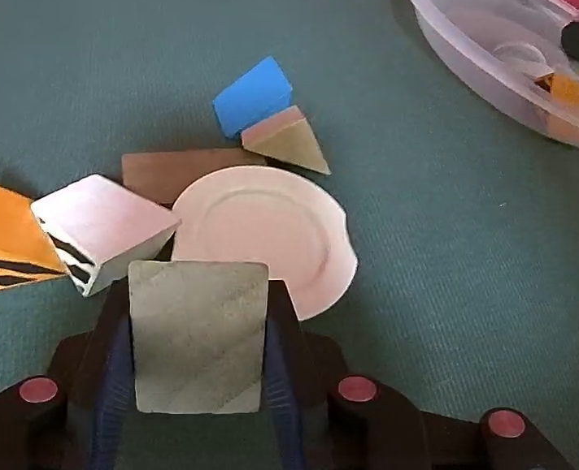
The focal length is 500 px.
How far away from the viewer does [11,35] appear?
0.24m

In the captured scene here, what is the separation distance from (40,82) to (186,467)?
19.8 cm

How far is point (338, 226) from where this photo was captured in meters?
0.18

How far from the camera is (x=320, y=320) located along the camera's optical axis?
0.18 m

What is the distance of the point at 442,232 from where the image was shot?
0.719 ft

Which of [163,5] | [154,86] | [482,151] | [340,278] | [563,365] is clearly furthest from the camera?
[163,5]

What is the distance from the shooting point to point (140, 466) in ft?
0.44

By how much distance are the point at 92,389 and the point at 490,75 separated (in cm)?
26.2

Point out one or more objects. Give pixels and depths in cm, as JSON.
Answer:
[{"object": "zebra-striped block", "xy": [102, 231], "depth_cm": 14.6}, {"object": "tan wedge", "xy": [289, 142], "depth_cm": 19.9}, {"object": "brown block", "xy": [176, 166], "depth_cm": 19.1}, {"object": "pale wooden block", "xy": [200, 337], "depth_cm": 10.9}, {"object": "blue block", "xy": [253, 97], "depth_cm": 22.6}, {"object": "white plate", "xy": [265, 235], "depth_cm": 17.1}]

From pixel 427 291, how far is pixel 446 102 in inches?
5.48

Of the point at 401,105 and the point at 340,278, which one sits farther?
the point at 401,105

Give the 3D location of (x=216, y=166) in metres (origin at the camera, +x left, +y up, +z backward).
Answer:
(0.029, 0.027, -0.196)

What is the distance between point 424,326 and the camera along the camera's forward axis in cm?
18.8

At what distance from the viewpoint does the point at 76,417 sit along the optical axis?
7.0cm

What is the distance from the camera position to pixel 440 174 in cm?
24.3

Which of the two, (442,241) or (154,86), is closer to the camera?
(442,241)

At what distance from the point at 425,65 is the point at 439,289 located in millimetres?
173

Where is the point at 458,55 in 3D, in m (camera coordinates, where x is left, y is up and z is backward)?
(-0.107, 0.105, -0.281)
